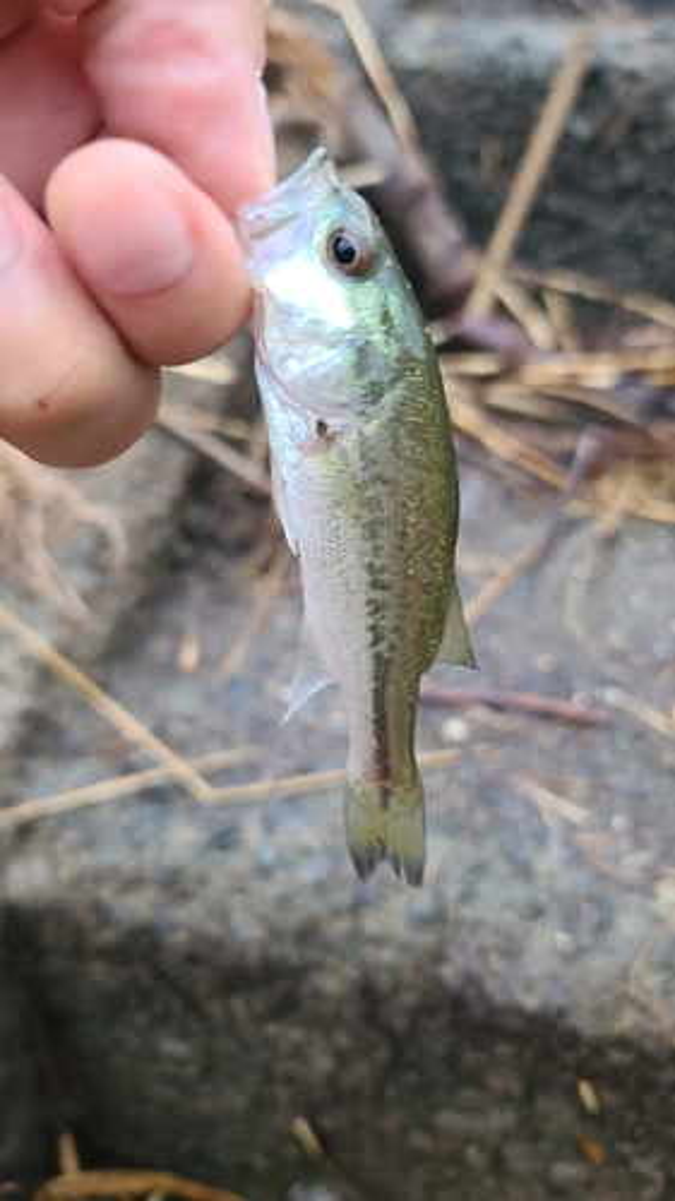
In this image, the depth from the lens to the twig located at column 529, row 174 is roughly 361 mm.
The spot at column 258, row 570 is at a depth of 295 mm.
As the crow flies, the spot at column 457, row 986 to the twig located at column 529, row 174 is 198 mm.
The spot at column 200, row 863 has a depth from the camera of 237 mm.
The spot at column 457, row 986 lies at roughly 225 mm from the camera.
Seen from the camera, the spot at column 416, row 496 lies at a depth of 169 mm.
